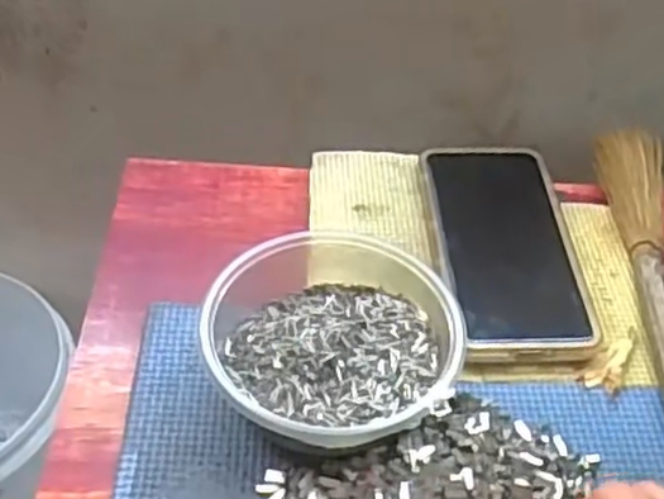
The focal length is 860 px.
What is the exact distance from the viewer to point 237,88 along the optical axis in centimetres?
72.4

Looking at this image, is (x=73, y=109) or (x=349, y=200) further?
(x=73, y=109)

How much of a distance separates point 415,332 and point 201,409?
105 mm

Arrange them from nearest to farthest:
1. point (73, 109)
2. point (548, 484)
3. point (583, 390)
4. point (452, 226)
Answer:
point (548, 484)
point (583, 390)
point (452, 226)
point (73, 109)

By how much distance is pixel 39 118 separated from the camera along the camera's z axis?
79.3 cm

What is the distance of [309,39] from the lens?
68.3 cm

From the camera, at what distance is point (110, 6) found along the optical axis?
0.69 meters

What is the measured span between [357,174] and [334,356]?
16.8cm

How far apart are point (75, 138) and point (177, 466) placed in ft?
1.60

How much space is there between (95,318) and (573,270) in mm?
254

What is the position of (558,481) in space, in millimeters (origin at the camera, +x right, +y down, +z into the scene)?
(98, 100, 372)

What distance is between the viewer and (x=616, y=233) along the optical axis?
1.642ft

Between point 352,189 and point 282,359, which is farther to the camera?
point 352,189

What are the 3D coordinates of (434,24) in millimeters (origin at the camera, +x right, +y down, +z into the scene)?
(77, -170, 652)

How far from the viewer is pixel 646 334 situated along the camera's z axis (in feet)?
1.46

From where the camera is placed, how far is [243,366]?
38.9cm

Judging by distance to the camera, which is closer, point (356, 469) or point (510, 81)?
point (356, 469)

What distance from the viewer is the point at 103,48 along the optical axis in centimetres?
72.1

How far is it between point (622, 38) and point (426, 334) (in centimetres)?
33.9

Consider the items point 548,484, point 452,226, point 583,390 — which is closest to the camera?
point 548,484

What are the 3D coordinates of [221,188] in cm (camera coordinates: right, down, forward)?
(-6.7, -3.7, 52.7)

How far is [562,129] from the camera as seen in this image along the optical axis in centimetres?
68.1

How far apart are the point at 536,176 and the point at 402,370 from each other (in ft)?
0.60
